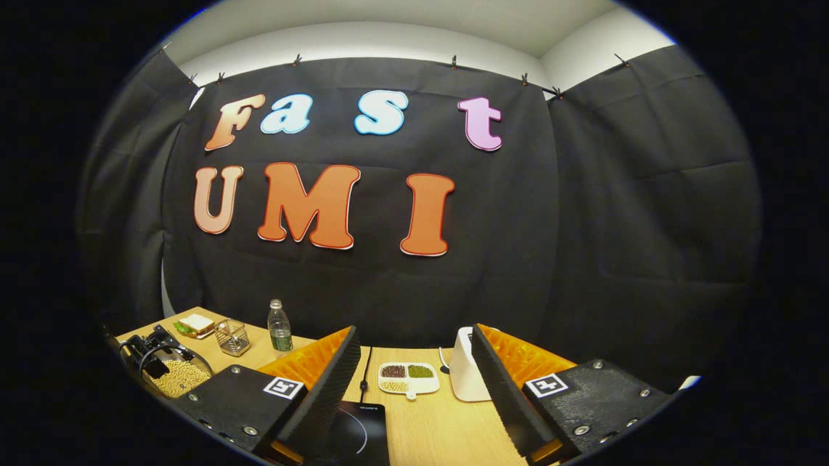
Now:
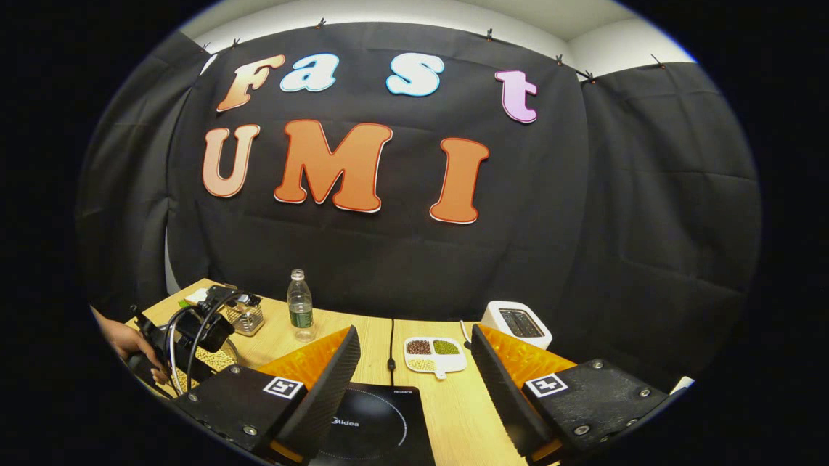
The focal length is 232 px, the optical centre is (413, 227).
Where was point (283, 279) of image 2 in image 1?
[265, 309]
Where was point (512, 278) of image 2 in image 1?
[489, 305]
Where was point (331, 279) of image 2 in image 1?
[312, 311]
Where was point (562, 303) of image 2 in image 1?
[546, 325]
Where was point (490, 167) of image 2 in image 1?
[456, 199]
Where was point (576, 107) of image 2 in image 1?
[543, 127]
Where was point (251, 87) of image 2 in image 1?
[235, 127]
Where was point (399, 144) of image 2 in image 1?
[367, 183]
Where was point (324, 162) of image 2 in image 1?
[300, 203]
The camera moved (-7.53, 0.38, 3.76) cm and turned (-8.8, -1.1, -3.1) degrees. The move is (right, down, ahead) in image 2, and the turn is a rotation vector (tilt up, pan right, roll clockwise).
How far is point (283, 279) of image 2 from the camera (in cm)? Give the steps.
In image 1: (265, 309)
Lens distortion: too large to triangulate
Depth by eye ~ 65.0 cm
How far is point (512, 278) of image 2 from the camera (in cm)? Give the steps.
In image 1: (489, 305)
Lens distortion: too large to triangulate
Depth by eye ~ 70.2 cm
